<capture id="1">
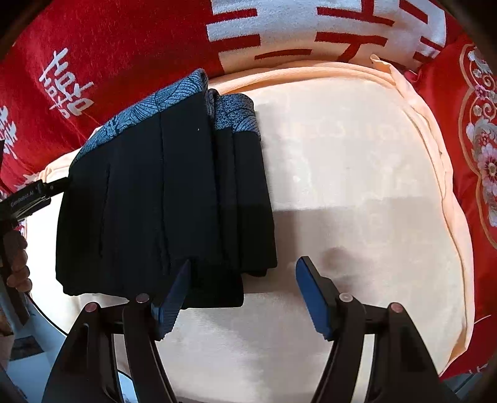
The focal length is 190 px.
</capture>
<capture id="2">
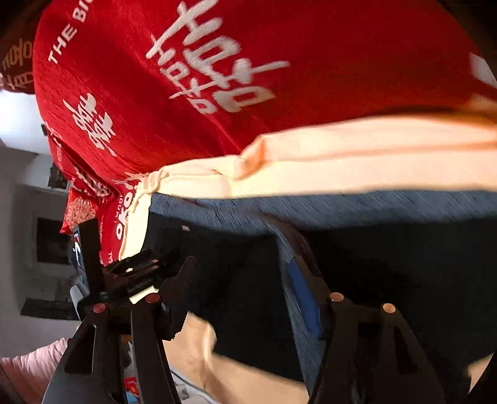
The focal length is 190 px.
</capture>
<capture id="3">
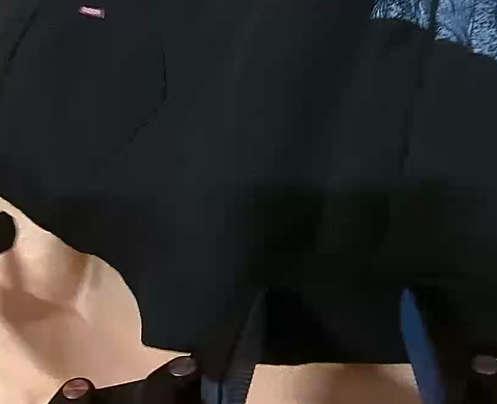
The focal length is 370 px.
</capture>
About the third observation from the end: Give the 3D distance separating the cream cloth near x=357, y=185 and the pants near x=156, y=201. 17.6 cm.
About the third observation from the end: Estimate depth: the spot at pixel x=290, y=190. 17.3 cm.
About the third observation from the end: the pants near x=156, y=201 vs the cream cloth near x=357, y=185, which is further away The cream cloth.
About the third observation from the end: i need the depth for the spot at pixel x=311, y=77 19.1 cm.
